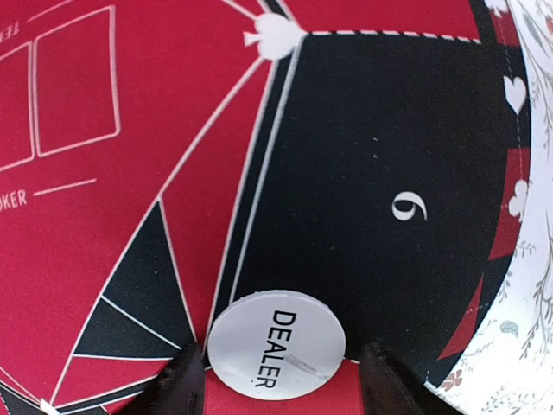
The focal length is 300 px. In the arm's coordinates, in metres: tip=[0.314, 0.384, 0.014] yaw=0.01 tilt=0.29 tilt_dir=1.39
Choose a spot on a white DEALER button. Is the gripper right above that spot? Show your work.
White DEALER button: at (276, 345)
Where the gripper would land: (281, 356)
Gap right in the picture ≈ -0.002 m
Gap up in the picture ≈ 0.007 m
Picture right, in the arm's axes = (cos(yaw), sin(yaw)) = (cos(0.01), sin(0.01)) = (1.000, 0.010)
Picture up, in the arm's axes = (-sin(yaw), cos(yaw)) = (-0.010, 1.000)
Move = gap right · picture right + gap up · picture up = -0.002 · (1.000, 0.010) + 0.007 · (-0.010, 1.000) = (-0.002, 0.007) m
Target = tip + move = (0.314, 0.384) + (-0.002, 0.007) = (0.312, 0.391) m
Distance to move = √((-0.002)² + 0.007²) = 0.007 m
Lined up (within 0.02 m)? 0.007 < 0.02, so yes
